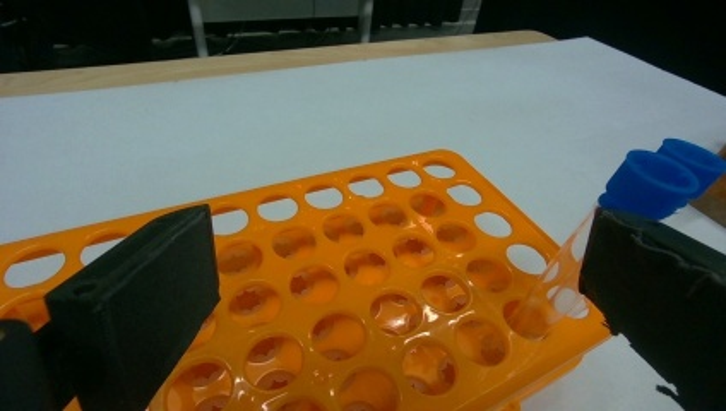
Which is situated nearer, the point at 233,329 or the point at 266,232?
the point at 233,329

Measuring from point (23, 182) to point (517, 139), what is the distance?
368 millimetres

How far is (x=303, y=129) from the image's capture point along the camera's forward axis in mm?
309

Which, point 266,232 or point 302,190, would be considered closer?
point 266,232

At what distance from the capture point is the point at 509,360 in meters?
0.13

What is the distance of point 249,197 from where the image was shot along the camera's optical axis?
17.1cm

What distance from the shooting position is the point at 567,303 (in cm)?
13.0

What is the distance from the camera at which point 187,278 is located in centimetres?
7.4

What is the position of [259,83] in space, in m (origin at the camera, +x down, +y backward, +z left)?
(-0.119, -0.358, 0.100)

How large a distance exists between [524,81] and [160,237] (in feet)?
1.48

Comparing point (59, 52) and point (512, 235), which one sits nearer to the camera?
point (512, 235)

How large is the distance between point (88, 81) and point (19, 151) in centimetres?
14.3

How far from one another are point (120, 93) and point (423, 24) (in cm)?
247.4

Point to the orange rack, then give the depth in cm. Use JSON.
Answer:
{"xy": [360, 291], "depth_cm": 14.1}

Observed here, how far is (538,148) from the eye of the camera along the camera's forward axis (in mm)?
324

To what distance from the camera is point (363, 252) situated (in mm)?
157

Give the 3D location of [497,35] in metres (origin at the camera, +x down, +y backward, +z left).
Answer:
(-0.283, -0.612, -0.222)

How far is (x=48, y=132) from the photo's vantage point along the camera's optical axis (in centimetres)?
27.0
